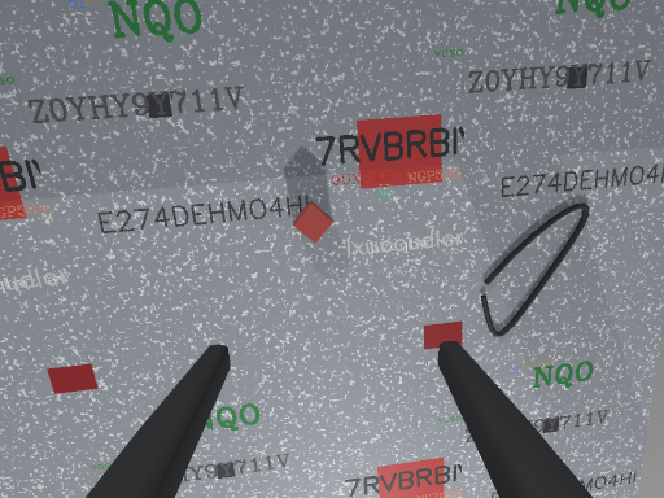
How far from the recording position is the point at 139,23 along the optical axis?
23.8cm

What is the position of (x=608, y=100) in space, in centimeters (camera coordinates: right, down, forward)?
(22.3, -12.0, 27.9)

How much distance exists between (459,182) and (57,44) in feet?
1.009

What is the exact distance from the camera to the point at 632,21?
26.7cm

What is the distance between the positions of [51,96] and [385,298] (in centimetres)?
29.2

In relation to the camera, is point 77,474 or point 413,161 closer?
point 413,161

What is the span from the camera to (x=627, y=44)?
0.270 meters

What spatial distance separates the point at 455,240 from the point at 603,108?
15.7 centimetres

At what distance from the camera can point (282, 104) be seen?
0.846 feet

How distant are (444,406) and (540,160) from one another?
23.6 cm

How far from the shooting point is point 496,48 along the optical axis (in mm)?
262

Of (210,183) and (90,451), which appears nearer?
(210,183)

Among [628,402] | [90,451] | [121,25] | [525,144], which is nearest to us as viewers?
[121,25]

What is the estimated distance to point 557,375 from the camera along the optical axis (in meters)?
0.333

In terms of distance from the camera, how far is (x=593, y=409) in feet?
1.134

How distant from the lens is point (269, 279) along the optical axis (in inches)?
11.29

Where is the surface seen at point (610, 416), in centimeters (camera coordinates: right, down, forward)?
(28.1, 17.0, 35.0)
